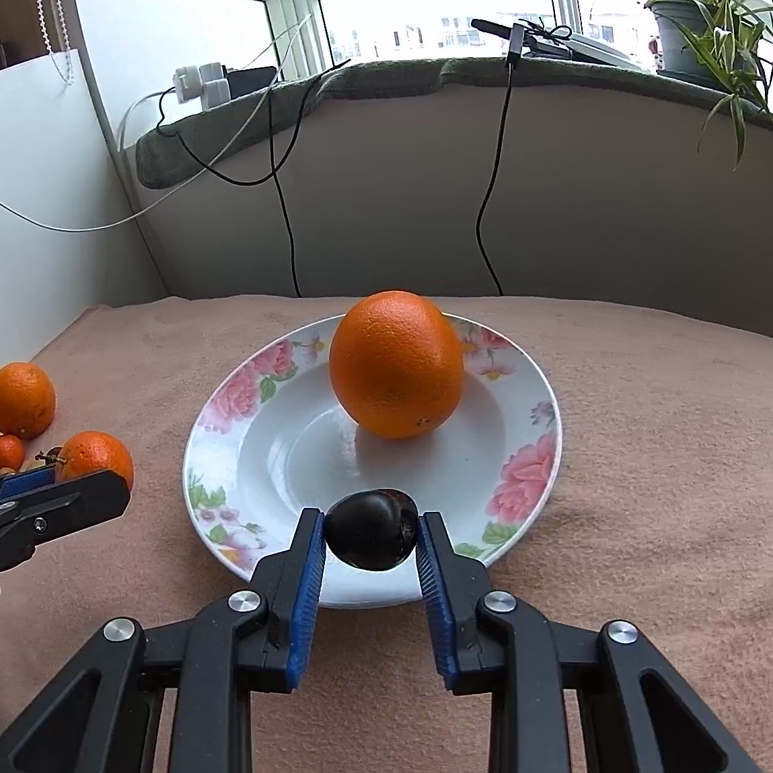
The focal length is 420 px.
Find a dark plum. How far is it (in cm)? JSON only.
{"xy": [372, 529], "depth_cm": 10.7}
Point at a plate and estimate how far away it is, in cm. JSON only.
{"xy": [270, 465], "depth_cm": 21.0}
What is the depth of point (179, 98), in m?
0.392
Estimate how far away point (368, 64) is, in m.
0.299
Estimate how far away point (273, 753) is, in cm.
11.4
